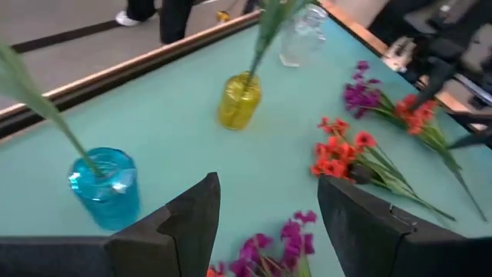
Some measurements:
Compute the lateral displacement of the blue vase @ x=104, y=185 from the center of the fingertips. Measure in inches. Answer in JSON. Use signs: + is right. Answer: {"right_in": -5.4}
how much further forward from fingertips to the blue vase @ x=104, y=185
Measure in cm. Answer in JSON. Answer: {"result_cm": 9.5}
